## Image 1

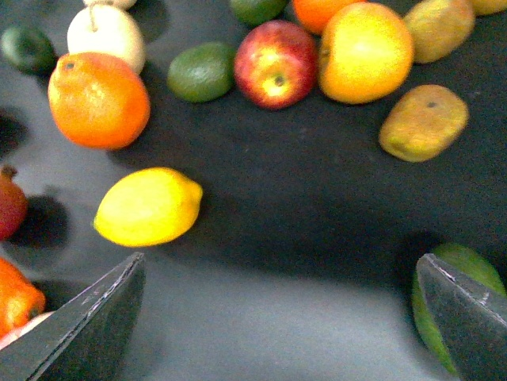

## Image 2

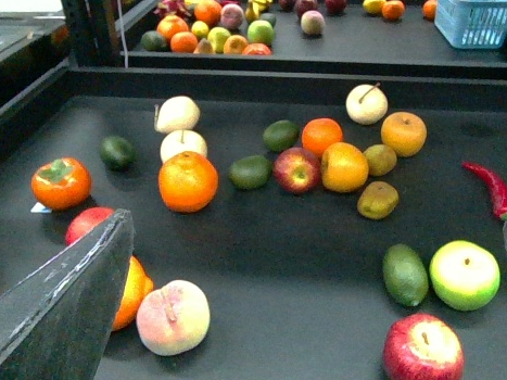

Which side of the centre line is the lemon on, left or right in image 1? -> left
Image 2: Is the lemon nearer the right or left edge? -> right
